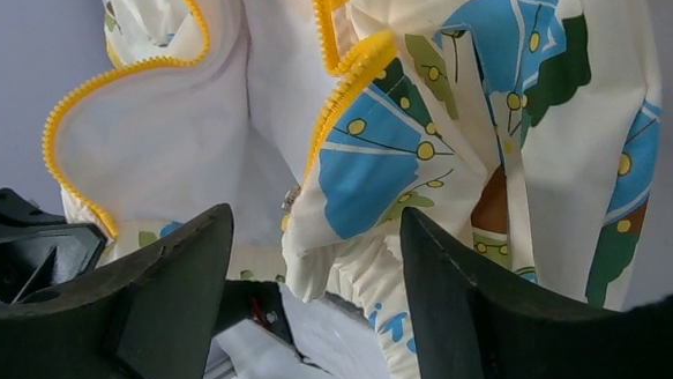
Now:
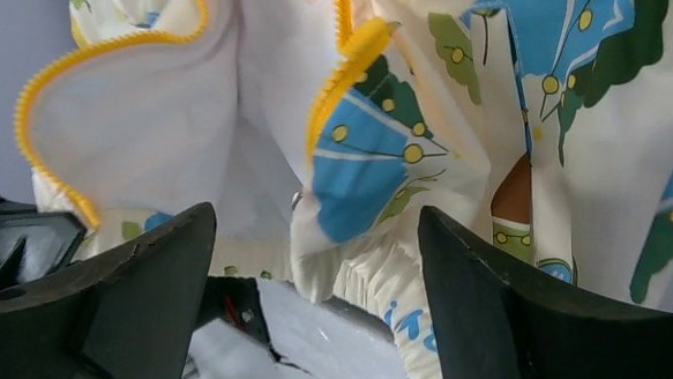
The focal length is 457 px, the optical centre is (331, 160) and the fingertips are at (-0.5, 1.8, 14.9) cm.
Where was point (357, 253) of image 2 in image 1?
[347, 254]
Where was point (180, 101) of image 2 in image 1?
[190, 118]
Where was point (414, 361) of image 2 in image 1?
[397, 362]
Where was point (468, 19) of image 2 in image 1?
[439, 39]
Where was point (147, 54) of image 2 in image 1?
[158, 78]
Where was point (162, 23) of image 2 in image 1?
[172, 47]
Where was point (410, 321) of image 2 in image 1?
[394, 324]
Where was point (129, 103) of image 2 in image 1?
[146, 120]
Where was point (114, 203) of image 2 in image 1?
[132, 215]
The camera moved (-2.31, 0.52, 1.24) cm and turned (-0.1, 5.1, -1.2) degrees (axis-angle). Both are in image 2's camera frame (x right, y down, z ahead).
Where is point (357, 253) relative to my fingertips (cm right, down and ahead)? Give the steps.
Match in image 1: (347, 254)
Lens distortion: small
With the camera's turn undone = (347, 254) rotated by (0.1, -5.1, 1.2) degrees = (304, 253)
Disparity in x = 304 − 357 = -53 px
Pixels from centre = 304 − 331 = -27 px
Depth = (focal length × move right − pixels from centre × move ahead) / disparity = (457 × (-2.31) − (-27) × 1.24) / (-53) = (-1055.67 − (-33.48)) / (-53) = -1022.19 / (-53) = 19.3 cm
Right of the camera = (x − centre x) × depth / focal length = (357 − 331) × 19.3 / 457 = 1.1 cm
Down from the camera = (y − centre y) × depth / focal length = (253 − 160) × 19.3 / 457 = 3.9 cm
Offset = (right, down, depth) − fingertips = (1.1, 3.9, 19.3) − (-0.5, 1.8, 14.9) = (1.6, 2.1, 4.4) cm
Would the fingertips close on that exact spot? no
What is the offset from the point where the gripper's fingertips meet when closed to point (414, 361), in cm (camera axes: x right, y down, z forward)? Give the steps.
Match in image 1: (397, 362)
Lens distortion: small
With the camera's turn undone = (397, 362) rotated by (0.1, -5.1, 1.2) degrees = (352, 360)
Disparity in x = 352 − 414 = -62 px
Pixels from centre = 352 − 331 = 21 px
Depth = (focal length × move right − pixels from centre × move ahead) / disparity = (457 × (-2.31) − 21 × 1.24) / (-62) = (-1055.67 − 26.04) / (-62) = -1081.71 / (-62) = 17.4 cm
Right of the camera = (x − centre x) × depth / focal length = (414 − 331) × 17.4 / 457 = 3.2 cm
Down from the camera = (y − centre y) × depth / focal length = (361 − 160) × 17.4 / 457 = 7.7 cm
Offset = (right, down, depth) − fingertips = (3.2, 7.7, 17.4) − (-0.5, 1.8, 14.9) = (3.7, 5.9, 2.5) cm
Would the fingertips close on that exact spot? no
